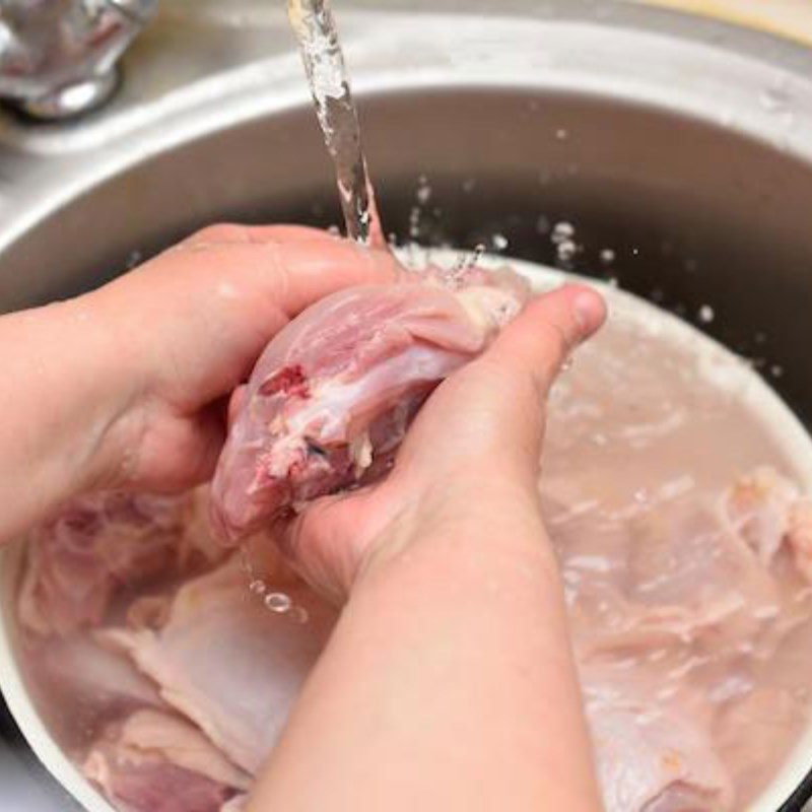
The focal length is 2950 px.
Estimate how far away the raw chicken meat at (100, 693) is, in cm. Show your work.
Edge pixels: (23, 638), (81, 751)
True size ≈ 4.2 cm
Size in the image = sqrt((81 - 23)^2 + (751 - 638)^2) = 127 px
Depth = focal length * true size / size in the image = 2950 * 4.2 / 127 = 97.6 cm
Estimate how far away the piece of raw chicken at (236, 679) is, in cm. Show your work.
Edge pixels: (111, 632), (260, 767)
True size ≈ 6.7 cm
Size in the image = sqrt((260 - 111)^2 + (767 - 632)^2) = 201 px
Depth = focal length * true size / size in the image = 2950 * 6.7 / 201 = 98.3 cm
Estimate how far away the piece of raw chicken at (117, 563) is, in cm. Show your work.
Edge pixels: (17, 602), (209, 504)
True size ≈ 7.4 cm
Size in the image = sqrt((209 - 17)^2 + (602 - 504)^2) = 216 px
Depth = focal length * true size / size in the image = 2950 * 7.4 / 216 = 101.1 cm
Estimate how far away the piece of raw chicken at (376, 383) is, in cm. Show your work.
Edge pixels: (438, 274), (221, 536)
True size ≈ 10.6 cm
Size in the image = sqrt((438 - 221)^2 + (536 - 274)^2) = 340 px
Depth = focal length * true size / size in the image = 2950 * 10.6 / 340 = 92.0 cm
